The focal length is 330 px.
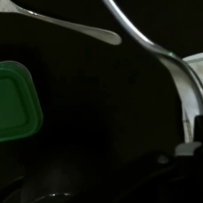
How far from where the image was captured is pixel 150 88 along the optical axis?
0.399 meters

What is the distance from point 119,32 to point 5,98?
0.462ft

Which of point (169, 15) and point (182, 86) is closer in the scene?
point (182, 86)

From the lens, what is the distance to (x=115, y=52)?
14.87 inches

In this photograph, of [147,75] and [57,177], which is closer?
[57,177]

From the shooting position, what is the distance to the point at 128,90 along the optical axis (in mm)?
400

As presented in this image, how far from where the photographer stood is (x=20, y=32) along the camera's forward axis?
0.369 metres

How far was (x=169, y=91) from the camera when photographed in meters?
0.400

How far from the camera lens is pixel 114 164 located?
452 millimetres

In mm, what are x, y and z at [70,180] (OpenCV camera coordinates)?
(-32, 82, 349)

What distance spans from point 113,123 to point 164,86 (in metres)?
0.082

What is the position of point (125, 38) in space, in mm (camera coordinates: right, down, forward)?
(27, -71, 370)

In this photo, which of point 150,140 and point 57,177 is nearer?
point 57,177

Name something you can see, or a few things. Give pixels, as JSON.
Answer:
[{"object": "spoon", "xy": [113, 7]}]

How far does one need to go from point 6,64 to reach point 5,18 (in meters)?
0.051

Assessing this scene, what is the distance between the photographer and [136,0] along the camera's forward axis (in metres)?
0.350

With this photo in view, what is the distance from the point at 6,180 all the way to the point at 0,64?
7.25 inches

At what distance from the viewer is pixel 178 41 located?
0.370 metres
